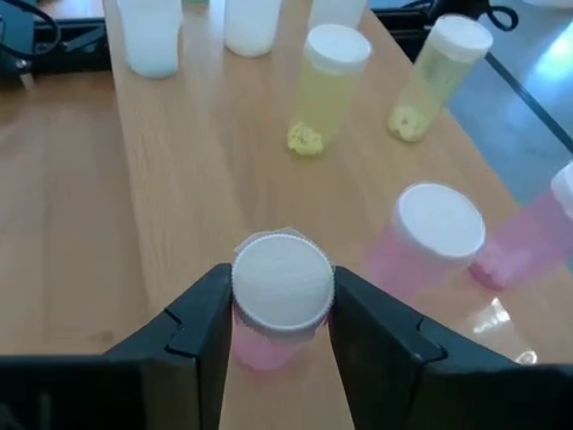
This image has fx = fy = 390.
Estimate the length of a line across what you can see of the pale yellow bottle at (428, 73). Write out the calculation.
Physical size: about 2.4 cm
Edges: (415, 63), (453, 92)
Size in pixels = sqrt((453 - 415)^2 + (92 - 63)^2) = 48 px
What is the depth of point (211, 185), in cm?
18.8
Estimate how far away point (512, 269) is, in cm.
16.2
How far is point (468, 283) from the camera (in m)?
0.174
